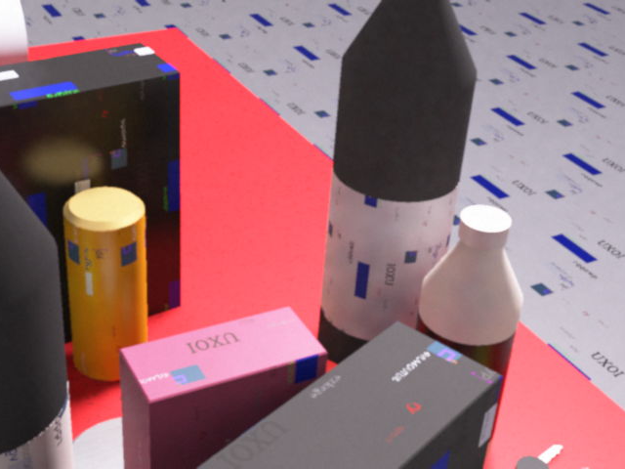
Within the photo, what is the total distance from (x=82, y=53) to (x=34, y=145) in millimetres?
90

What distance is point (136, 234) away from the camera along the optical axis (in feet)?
2.21

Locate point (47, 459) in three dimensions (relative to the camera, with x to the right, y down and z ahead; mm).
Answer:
(-123, 105, 474)

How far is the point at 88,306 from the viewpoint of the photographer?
0.69 metres

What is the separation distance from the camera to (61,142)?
26.67 inches

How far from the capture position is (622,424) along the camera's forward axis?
72.8cm

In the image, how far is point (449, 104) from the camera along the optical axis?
63.5 cm

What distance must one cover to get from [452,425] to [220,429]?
0.10m

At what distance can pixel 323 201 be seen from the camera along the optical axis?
969 millimetres

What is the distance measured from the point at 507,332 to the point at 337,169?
15.8 cm

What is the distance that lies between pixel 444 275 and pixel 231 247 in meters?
0.31

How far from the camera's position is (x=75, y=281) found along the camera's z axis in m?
0.69

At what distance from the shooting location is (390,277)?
2.282 ft

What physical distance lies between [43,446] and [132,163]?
0.29 meters

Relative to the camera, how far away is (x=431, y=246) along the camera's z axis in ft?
2.27

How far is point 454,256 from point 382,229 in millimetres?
71

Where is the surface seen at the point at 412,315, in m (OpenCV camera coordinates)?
(0.070, 0.057, 0.718)

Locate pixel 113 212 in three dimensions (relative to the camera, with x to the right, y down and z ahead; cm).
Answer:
(-13.0, -1.4, 67.0)
